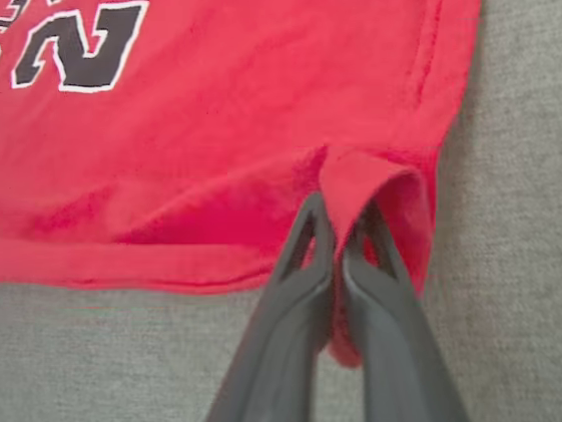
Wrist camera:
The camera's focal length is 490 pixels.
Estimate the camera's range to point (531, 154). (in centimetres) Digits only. 11.4
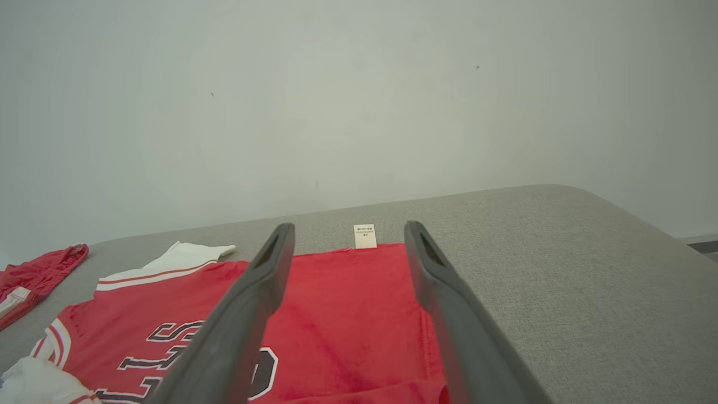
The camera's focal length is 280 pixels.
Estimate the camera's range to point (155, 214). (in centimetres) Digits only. 72.8
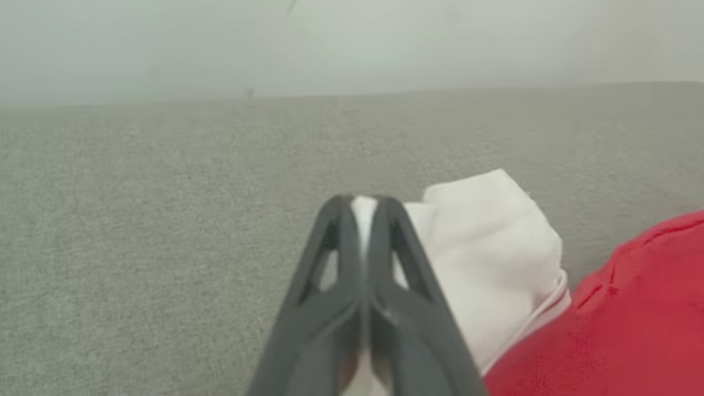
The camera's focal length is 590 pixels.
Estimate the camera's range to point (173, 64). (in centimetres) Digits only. 50.0
